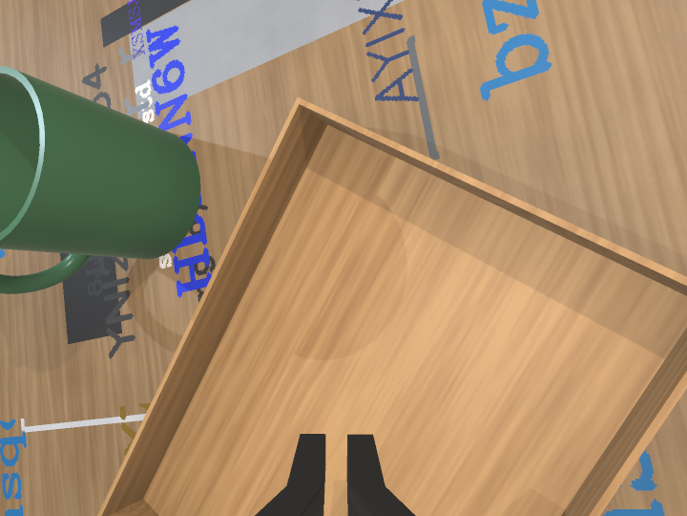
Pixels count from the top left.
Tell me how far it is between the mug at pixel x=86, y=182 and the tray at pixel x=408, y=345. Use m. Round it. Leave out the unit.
0.16
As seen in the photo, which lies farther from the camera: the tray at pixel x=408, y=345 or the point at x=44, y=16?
point at x=44, y=16
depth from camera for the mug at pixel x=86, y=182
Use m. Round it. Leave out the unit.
0.20
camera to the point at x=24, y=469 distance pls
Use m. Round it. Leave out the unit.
0.31
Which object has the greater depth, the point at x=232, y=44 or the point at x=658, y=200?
point at x=232, y=44
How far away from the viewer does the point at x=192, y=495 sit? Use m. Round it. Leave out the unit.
0.25
